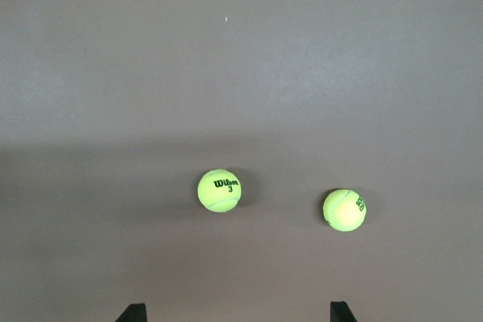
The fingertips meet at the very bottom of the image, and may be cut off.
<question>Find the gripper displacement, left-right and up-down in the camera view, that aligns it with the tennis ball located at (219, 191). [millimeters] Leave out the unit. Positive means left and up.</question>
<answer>46, 29</answer>
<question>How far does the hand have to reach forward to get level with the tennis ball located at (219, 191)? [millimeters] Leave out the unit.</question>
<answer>308</answer>
